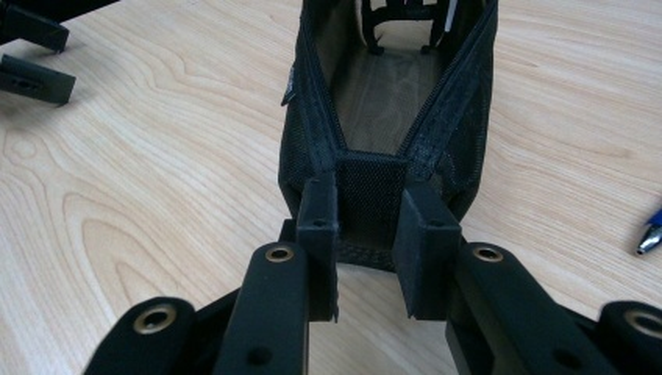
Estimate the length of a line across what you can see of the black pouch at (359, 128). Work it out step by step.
Real size ≈ 6.4 cm
Opposite edges: (286, 123), (485, 138)
Size in the image = √((485 − 286)² + (138 − 123)²) = 200 px
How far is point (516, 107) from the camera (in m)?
0.220
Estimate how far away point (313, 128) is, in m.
0.101
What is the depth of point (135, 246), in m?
0.170
